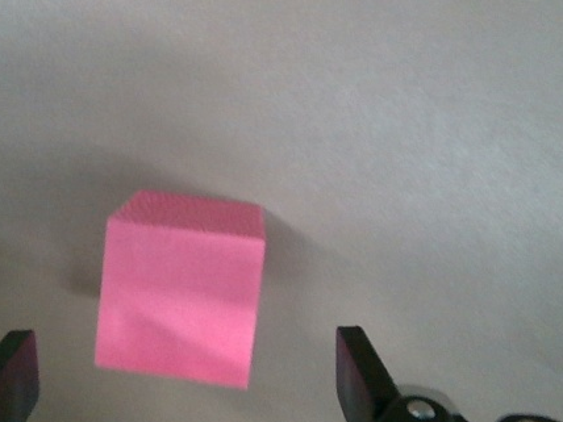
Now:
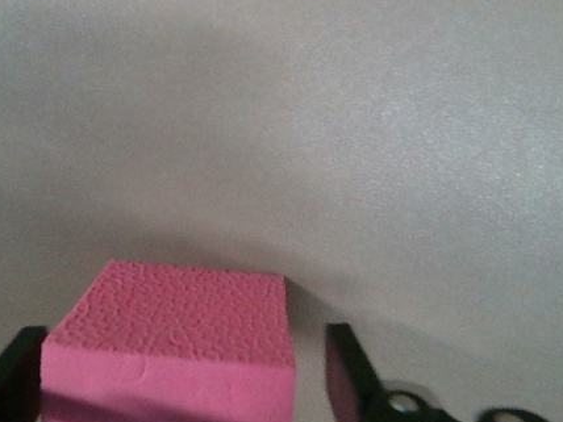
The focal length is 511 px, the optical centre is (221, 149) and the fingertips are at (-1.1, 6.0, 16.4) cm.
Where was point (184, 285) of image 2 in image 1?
[193, 205]
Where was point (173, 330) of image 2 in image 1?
[189, 221]
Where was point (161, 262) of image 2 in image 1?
[175, 191]
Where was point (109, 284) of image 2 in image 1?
[143, 200]
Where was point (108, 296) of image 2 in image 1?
[143, 205]
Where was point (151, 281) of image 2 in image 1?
[171, 201]
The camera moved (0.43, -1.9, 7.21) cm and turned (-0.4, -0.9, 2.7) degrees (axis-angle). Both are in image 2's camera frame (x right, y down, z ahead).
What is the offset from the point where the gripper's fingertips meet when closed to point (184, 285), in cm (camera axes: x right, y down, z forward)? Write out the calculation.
Match in image 1: (193, 205)
Lens distortion: small
Corrected for the turn = (193, 205) rotated by (0.4, 0.9, -2.7) degrees = (204, 202)
Parallax in y = 202 - 285 = -83 px
Pixels from centre = 202 - 149 = 53 px
Depth = (focal length · move down - pixels from centre · move ahead) / parallax = (511 · (-1.9) - 53 · 7.21) / (-83) = (-970.9 - 382.13) / (-83) = -1353.03 / (-83) = 16.3 cm
Right of the camera = (x - centre x) · depth / focal length = (184 - 221) · 16.3 / 511 = -1.2 cm
Down from the camera = (y - centre y) · depth / focal length = (285 - 149) · 16.3 / 511 = 4.3 cm
Offset = (right, down, depth) - fingertips = (-1.2, 4.3, 16.3) - (-1.1, 6.0, 16.4) = (-0.1, -1.7, -0.1) cm
Between the fingers? maybe
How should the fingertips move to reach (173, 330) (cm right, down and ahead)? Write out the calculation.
Match in image 1: (189, 221)
Lens distortion: small
Corrected for the turn = (189, 221) rotated by (0.4, 0.9, -2.7) degrees = (200, 219)
Parallax in y = 219 - 330 = -111 px
Pixels from centre = 219 - 149 = 70 px
Depth = (focal length · move down - pixels from centre · move ahead) / parallax = (511 · (-1.9) - 70 · 7.21) / (-111) = (-970.9 - 504.7) / (-111) = -1475.6 / (-111) = 13.3 cm
Right of the camera = (x - centre x) · depth / focal length = (173 - 221) · 13.3 / 511 = -1.2 cm
Down from the camera = (y - centre y) · depth / focal length = (330 - 149) · 13.3 / 511 = 4.7 cm
Offset = (right, down, depth) - fingertips = (-1.2, 4.7, 13.3) - (-1.1, 6.0, 16.4) = (-0.1, -1.3, -3.1) cm
Between the fingers? maybe
